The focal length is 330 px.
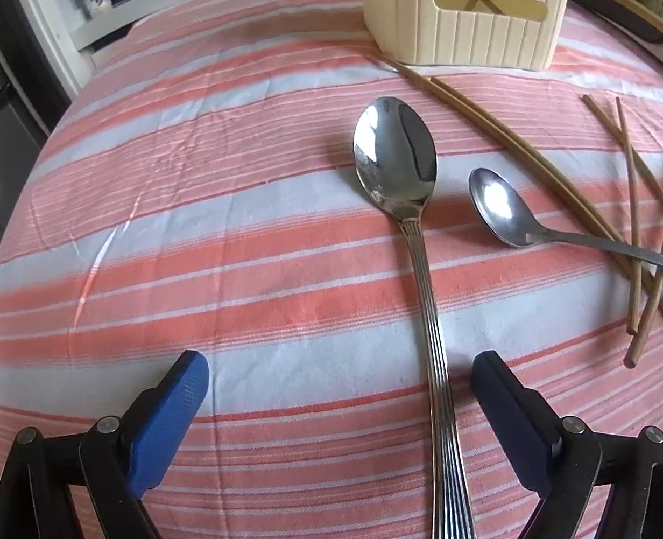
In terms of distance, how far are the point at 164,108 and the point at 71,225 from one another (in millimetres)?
115

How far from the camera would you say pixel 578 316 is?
11.3 centimetres

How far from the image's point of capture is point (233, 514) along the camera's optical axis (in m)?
0.091

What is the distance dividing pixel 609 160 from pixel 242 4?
1.566ft

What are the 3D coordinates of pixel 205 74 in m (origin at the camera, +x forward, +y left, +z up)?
(0.234, 0.109, 0.166)

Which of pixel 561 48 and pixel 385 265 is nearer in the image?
pixel 385 265

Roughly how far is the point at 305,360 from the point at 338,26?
30.3cm

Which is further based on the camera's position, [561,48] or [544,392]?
[561,48]

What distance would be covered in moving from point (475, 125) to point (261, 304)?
0.519 ft

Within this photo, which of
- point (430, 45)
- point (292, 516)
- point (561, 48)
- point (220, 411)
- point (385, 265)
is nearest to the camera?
point (292, 516)

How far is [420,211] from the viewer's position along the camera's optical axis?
143 millimetres

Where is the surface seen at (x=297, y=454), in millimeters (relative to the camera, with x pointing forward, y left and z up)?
(102, 12, -64)

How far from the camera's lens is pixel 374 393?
111mm

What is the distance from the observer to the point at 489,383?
92 millimetres

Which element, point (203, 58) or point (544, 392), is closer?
point (544, 392)

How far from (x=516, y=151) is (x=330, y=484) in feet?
0.603

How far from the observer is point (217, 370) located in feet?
0.392

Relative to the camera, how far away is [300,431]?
0.106 meters

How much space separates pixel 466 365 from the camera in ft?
0.366

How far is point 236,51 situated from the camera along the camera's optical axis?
250 millimetres

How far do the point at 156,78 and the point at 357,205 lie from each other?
0.254 metres

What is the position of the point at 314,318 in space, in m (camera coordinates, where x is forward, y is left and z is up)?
(0.127, 0.007, -0.019)

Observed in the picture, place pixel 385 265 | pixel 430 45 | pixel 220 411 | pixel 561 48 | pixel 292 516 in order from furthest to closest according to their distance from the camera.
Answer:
pixel 561 48 → pixel 430 45 → pixel 385 265 → pixel 220 411 → pixel 292 516
